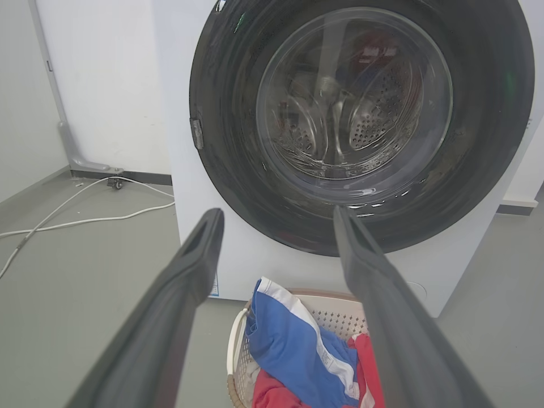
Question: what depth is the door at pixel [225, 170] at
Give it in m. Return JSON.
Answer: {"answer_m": 0.466}

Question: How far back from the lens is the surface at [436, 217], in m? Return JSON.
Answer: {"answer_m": 0.451}

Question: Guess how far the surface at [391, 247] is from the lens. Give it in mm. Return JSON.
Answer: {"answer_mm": 486}

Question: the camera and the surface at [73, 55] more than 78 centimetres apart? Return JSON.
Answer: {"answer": true}

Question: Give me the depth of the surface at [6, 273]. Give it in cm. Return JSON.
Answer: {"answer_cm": 78.0}

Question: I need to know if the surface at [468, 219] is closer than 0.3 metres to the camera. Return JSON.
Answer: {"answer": false}

